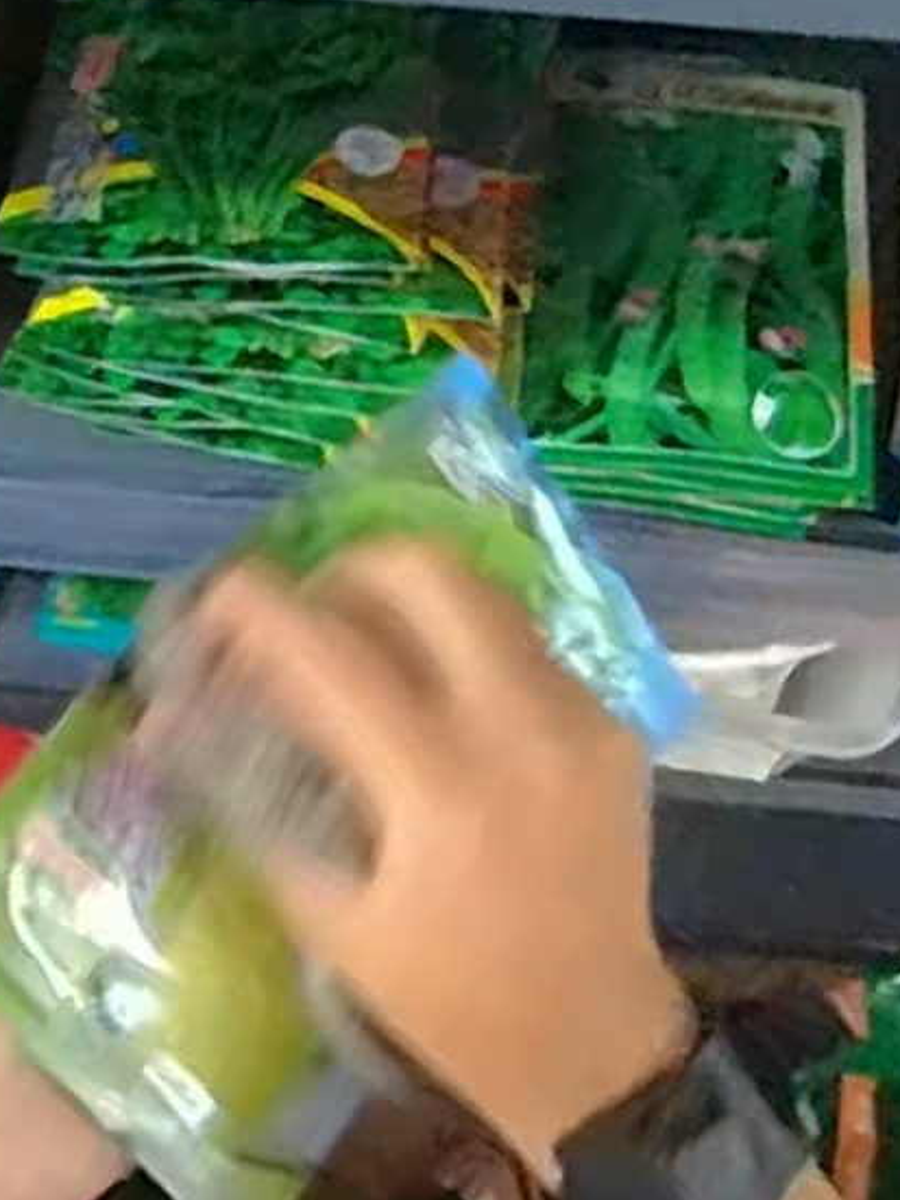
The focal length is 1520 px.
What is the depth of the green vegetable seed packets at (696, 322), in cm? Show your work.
Edge pixels: (696, 57), (696, 525)
Physical size ≈ 16.8 cm
Size in pixels = 525 − 57 = 468 px
Depth = focal length × physical size ÷ size in pixels = 1520 × 16.8 ÷ 468 = 54.6 cm
